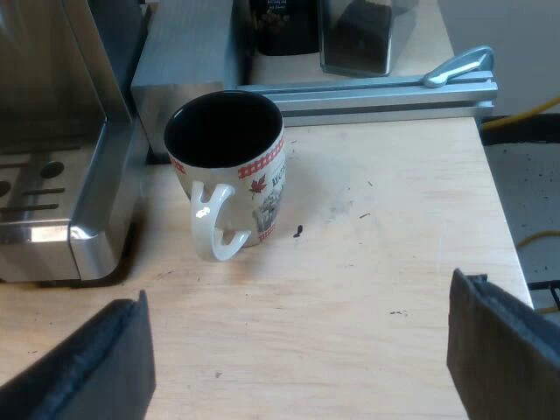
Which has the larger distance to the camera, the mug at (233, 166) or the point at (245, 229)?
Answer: I'd go with the point at (245, 229).
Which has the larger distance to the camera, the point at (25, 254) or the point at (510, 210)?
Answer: I'd go with the point at (510, 210).
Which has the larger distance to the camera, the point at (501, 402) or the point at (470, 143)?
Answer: I'd go with the point at (470, 143).
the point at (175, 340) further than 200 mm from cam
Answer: yep
